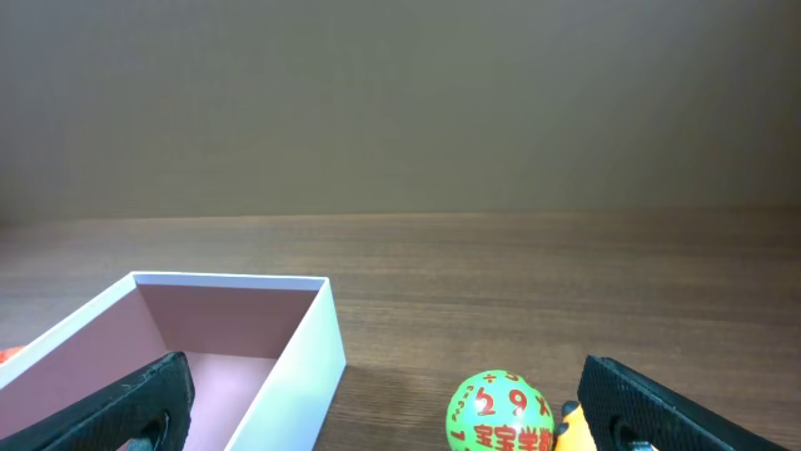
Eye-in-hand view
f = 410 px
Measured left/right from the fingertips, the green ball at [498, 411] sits 5.7 cm to the right.
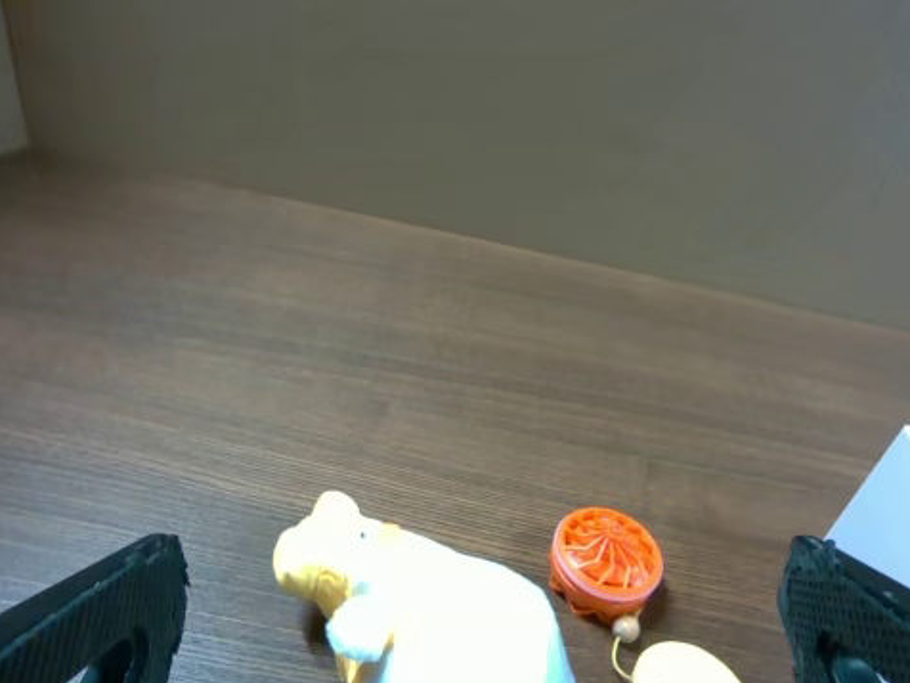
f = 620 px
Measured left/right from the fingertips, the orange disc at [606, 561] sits 5.5 cm to the right.
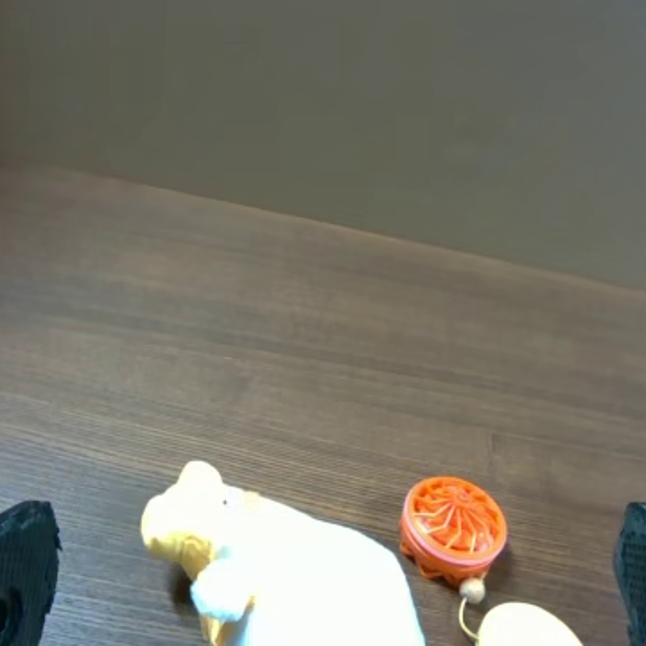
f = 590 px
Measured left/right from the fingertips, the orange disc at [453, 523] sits 5.6 cm to the right.
